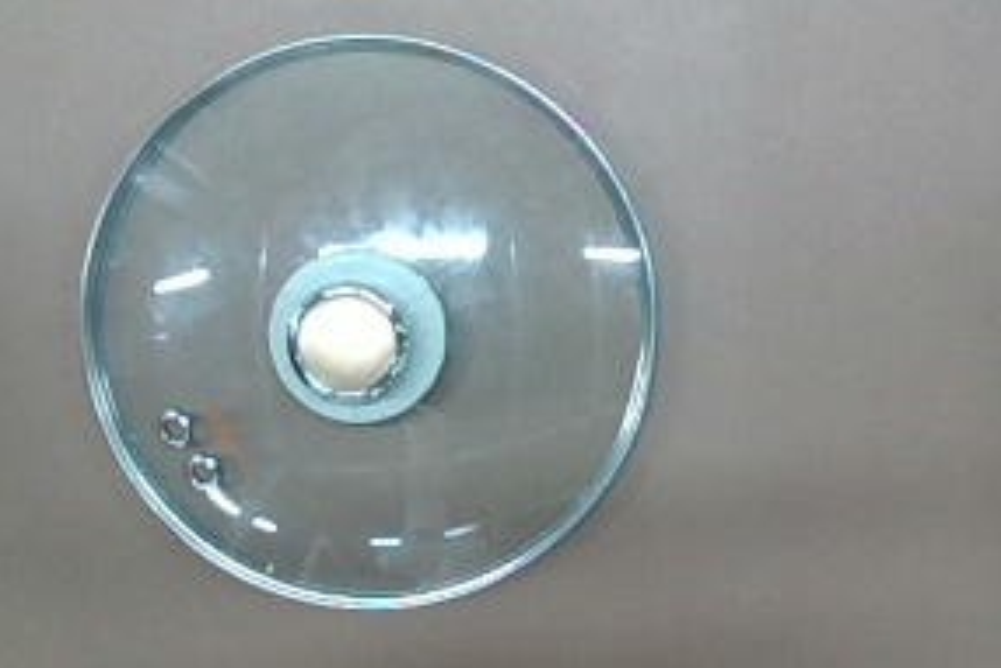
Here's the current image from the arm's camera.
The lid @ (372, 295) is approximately 24 centimetres in width.
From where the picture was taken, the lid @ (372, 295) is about 52 centimetres away.
